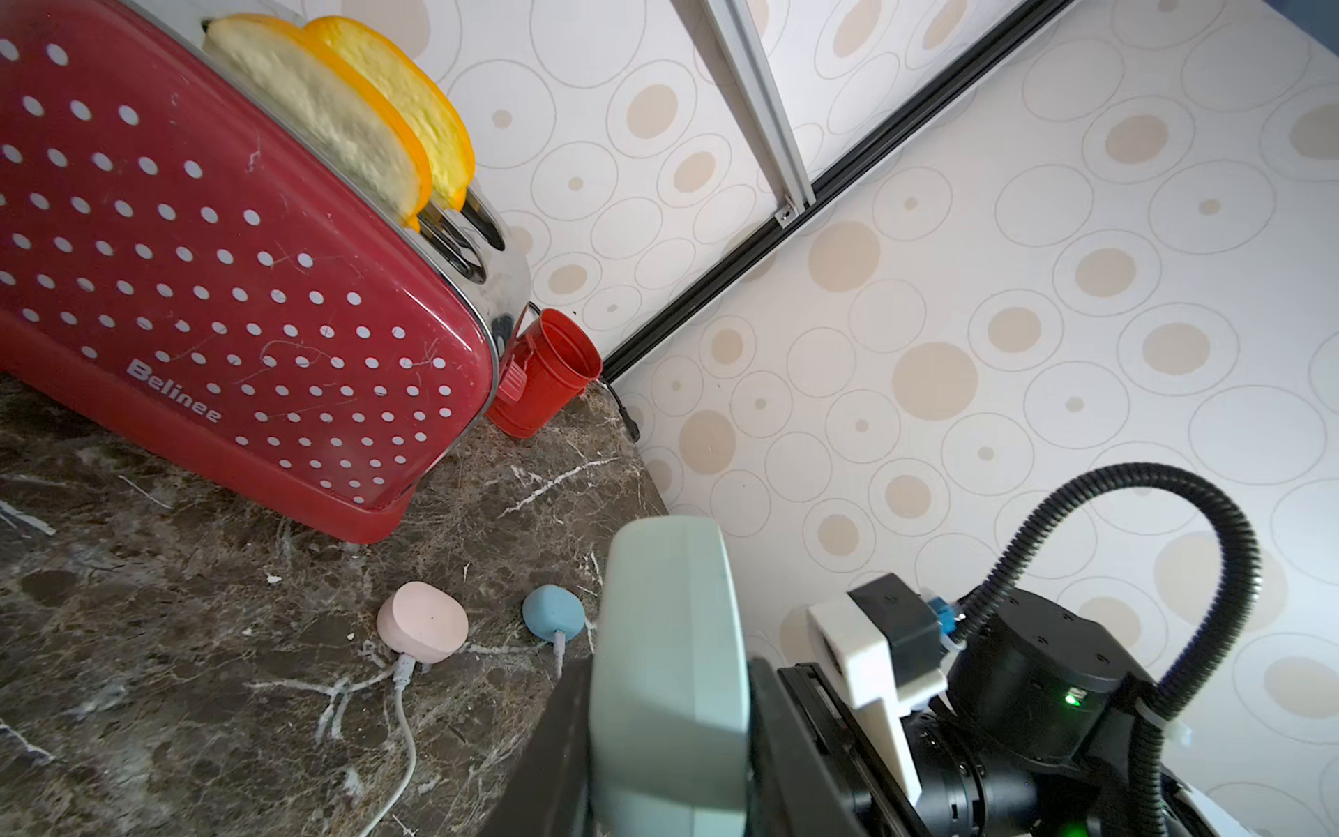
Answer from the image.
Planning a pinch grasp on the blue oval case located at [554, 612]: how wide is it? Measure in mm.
Approx. 57 millimetres
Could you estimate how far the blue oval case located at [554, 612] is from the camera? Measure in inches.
Approx. 16.5 inches
